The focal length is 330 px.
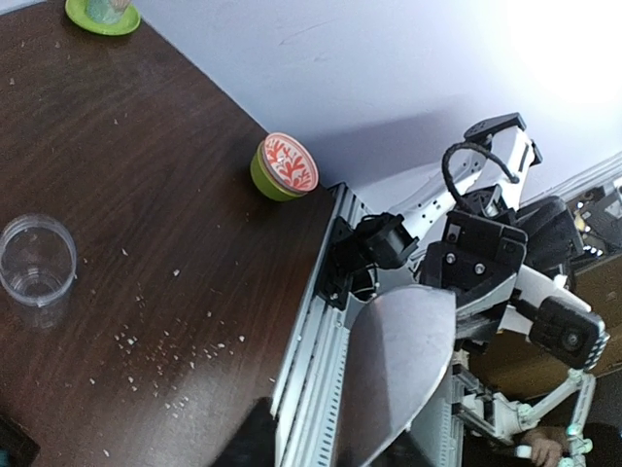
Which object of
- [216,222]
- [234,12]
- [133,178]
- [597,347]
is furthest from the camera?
[234,12]

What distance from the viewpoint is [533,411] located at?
77.7 cm

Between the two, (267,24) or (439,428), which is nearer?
(267,24)

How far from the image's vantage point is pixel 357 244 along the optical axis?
1.816 feet

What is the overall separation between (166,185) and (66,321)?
0.224m

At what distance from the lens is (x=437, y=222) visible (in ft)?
2.153

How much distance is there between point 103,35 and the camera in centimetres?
40.0

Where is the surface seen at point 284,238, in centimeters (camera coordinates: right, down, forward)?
(-5.7, -0.7, 53.2)

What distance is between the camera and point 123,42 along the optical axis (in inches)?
16.96

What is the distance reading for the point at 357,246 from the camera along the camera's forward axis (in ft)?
1.818

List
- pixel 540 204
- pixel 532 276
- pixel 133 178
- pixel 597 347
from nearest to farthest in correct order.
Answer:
pixel 597 347, pixel 532 276, pixel 540 204, pixel 133 178

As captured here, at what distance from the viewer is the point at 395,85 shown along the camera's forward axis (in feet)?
1.878

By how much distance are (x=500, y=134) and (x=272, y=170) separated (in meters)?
0.366

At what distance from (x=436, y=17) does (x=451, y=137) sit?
0.248 m

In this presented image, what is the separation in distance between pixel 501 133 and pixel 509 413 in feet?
2.758

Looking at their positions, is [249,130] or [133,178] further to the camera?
[249,130]

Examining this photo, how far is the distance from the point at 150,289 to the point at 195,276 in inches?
2.55

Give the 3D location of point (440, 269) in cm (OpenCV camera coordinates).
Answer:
(7.5, 1.6, 19.2)

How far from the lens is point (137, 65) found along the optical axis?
0.438 meters

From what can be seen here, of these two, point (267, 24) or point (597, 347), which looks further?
point (267, 24)

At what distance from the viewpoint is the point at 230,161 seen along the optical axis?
514 mm

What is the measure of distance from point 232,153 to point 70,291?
0.345 meters

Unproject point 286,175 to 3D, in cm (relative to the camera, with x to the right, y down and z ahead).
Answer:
(-5.8, -11.8, 56.3)
